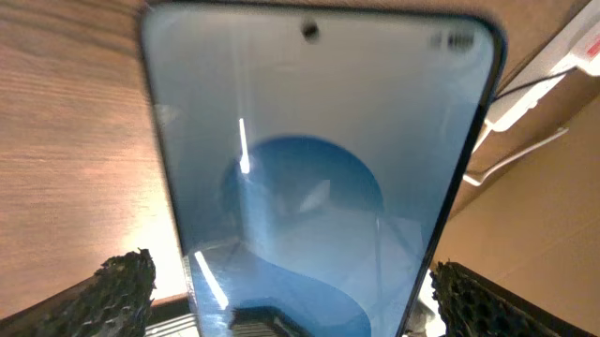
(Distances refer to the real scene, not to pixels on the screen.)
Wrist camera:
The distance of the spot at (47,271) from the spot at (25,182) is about eleven centimetres.
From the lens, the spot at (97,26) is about fourteen centimetres away.
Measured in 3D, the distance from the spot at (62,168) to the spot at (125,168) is three centimetres.
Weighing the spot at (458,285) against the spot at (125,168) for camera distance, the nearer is the spot at (458,285).
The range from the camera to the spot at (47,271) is twenty-four centimetres.
